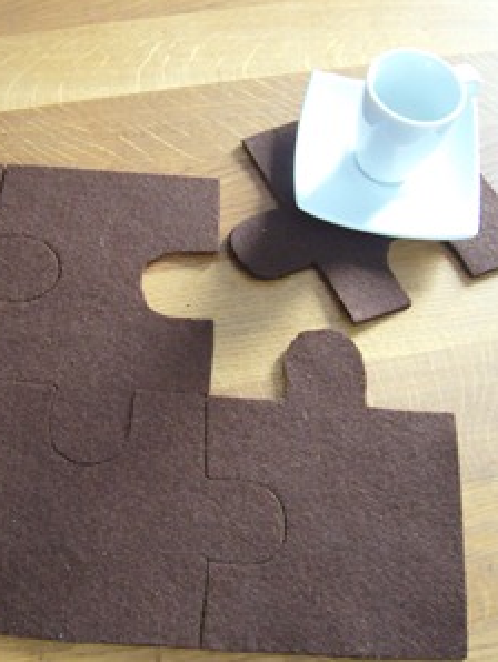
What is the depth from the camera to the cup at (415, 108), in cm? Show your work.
Edge pixels: (400, 49), (400, 184)
Physical size parallel to the image plane ≈ 8.5 cm
Apparent size = 184 - 49 = 135 px
Focal length ≈ 870 px
Distance from the camera = focal length × physical size / apparent size = 870 × 8.5 / 135 = 54.8 cm
